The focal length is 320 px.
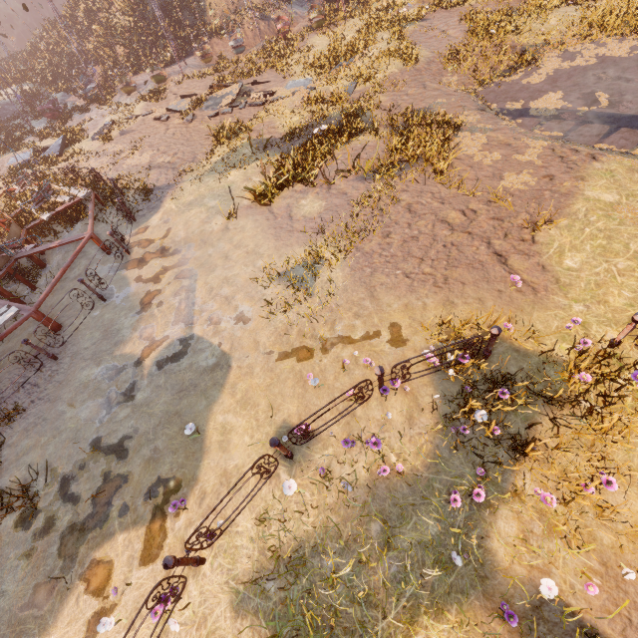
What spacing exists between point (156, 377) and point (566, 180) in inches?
439

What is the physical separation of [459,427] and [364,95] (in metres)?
14.2

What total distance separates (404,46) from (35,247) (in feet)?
59.7

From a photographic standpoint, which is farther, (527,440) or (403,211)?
(403,211)

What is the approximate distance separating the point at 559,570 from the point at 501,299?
14.4ft

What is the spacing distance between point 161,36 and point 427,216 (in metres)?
31.4

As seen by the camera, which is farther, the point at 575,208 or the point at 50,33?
the point at 50,33

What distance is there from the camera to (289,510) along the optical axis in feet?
16.8

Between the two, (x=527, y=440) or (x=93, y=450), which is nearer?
(x=527, y=440)

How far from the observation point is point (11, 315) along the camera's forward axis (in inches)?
332

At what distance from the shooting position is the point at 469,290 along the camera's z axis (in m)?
6.78

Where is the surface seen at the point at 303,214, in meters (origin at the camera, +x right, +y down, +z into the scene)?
(-0.46, -3.13, 9.59)

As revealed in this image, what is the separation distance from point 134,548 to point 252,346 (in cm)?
407

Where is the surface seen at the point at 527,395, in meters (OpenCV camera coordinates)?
(3.42, 1.25, 5.22)

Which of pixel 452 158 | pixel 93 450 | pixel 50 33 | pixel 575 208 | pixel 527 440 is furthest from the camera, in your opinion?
pixel 50 33

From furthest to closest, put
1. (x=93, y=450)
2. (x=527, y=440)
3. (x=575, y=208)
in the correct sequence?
(x=575, y=208) → (x=93, y=450) → (x=527, y=440)

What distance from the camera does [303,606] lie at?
13.7 ft

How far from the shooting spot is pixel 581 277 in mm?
6352

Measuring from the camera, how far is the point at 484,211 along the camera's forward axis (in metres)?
8.01

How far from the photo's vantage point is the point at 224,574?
4.82 meters

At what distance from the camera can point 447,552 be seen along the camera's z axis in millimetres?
4555

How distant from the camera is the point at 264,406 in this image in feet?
20.8

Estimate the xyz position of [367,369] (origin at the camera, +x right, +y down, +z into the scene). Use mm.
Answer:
(949, 988, 6262)
